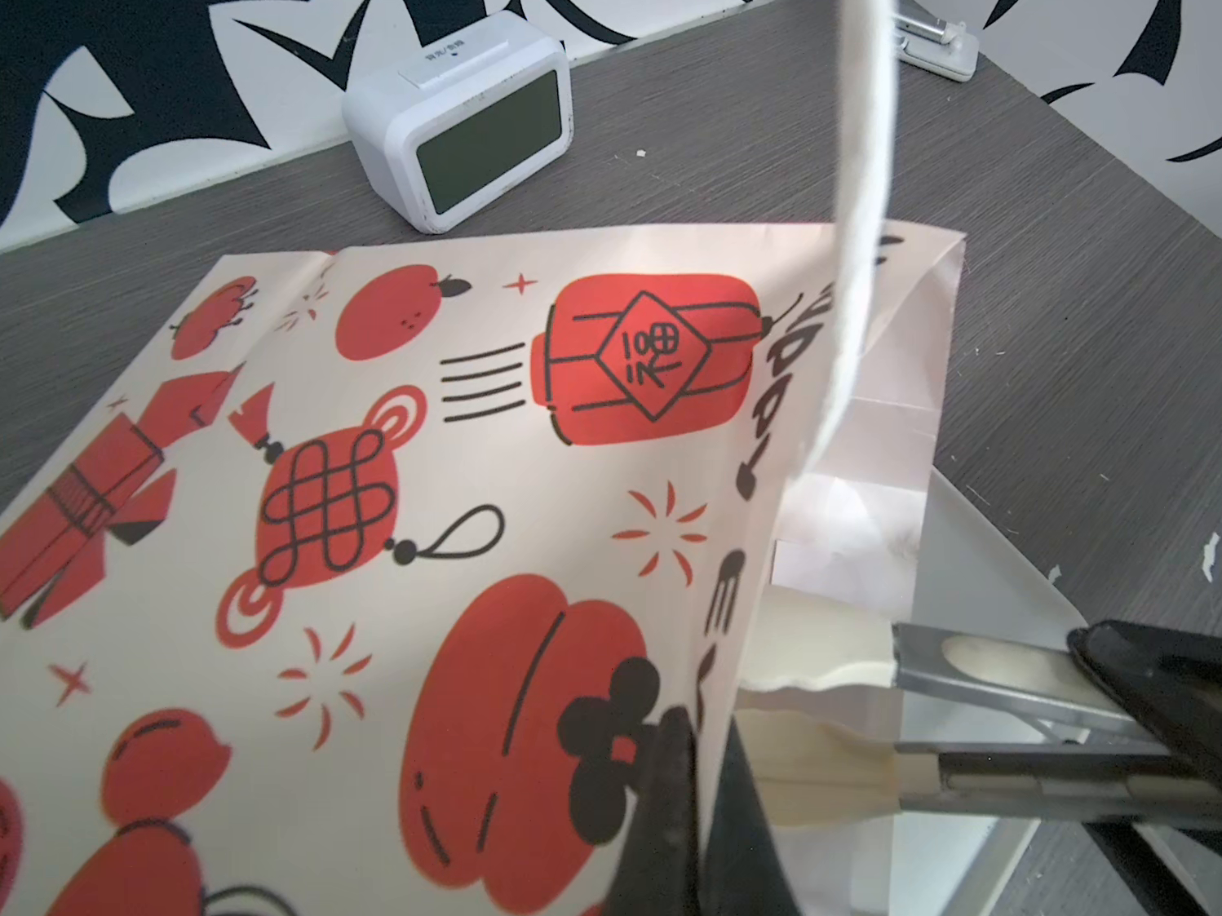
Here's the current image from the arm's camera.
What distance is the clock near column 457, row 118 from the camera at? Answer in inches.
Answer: around 12.3 in
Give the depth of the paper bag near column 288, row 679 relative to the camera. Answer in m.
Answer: around 0.136 m
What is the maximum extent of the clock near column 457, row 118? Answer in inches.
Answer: around 5.5 in
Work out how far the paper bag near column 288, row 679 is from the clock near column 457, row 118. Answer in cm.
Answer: around 28.9 cm
